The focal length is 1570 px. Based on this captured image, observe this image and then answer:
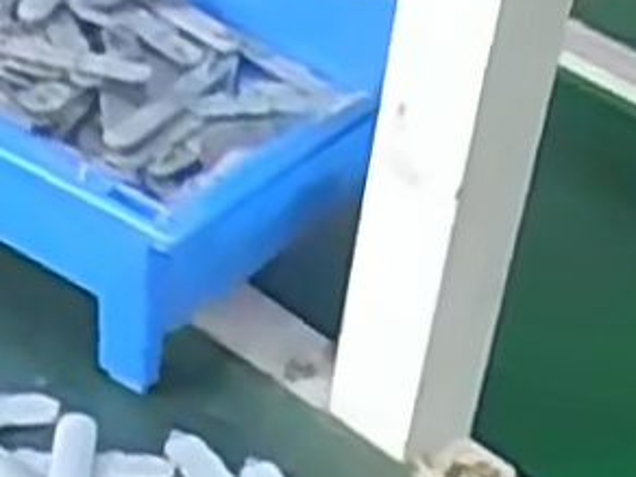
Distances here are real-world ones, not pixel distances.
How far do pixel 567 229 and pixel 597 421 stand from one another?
21.3cm

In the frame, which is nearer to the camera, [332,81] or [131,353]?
[131,353]

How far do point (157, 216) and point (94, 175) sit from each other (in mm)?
38

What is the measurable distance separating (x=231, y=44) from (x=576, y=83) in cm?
25.6

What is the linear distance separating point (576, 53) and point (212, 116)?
1.018ft

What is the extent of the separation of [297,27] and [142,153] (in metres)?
0.112

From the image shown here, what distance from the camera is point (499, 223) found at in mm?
729

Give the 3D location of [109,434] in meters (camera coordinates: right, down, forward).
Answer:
(-0.078, 0.074, 0.587)

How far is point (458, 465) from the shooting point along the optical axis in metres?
0.586

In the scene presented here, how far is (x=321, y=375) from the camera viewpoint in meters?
0.641

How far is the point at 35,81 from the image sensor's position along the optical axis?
0.688 meters

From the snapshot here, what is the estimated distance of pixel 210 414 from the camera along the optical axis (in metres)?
0.595

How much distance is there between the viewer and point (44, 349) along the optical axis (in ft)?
2.070

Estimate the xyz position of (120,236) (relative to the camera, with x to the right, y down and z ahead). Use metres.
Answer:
(-0.072, -0.001, 0.572)

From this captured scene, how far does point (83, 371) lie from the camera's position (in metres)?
0.620

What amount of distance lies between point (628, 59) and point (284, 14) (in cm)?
30.2

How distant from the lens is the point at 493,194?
714 millimetres

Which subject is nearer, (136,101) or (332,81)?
(136,101)

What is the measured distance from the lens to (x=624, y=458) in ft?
4.027

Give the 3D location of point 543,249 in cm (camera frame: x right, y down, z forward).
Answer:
(15.9, 0.8, 111.9)
